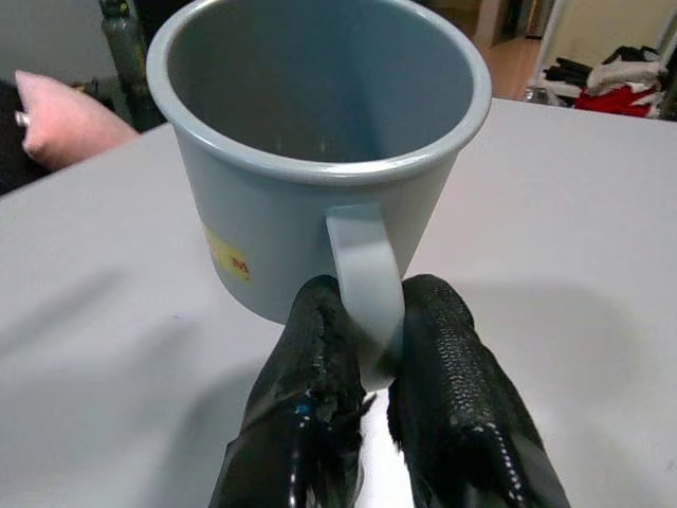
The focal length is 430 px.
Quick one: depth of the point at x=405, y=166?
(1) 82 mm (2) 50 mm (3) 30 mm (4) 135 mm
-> (1)
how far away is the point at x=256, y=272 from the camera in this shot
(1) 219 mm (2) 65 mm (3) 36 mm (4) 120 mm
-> (4)
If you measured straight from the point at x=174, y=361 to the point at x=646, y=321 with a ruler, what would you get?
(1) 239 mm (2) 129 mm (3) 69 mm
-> (1)
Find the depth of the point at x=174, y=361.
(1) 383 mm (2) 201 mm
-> (2)
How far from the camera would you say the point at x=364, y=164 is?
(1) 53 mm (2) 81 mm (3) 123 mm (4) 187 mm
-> (2)
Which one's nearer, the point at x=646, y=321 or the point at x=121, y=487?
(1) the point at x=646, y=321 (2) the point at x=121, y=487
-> (2)
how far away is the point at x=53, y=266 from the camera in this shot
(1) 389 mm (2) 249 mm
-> (2)
